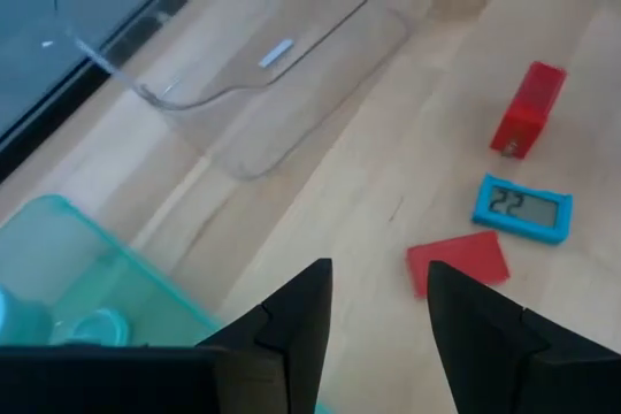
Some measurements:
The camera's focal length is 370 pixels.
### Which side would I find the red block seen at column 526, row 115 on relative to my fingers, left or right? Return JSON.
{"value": "right"}

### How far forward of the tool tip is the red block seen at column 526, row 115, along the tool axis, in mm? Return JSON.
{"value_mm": 170}

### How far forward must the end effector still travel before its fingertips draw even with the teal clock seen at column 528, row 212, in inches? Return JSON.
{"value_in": 6}

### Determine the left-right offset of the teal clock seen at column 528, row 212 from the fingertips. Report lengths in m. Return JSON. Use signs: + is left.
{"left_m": -0.12}

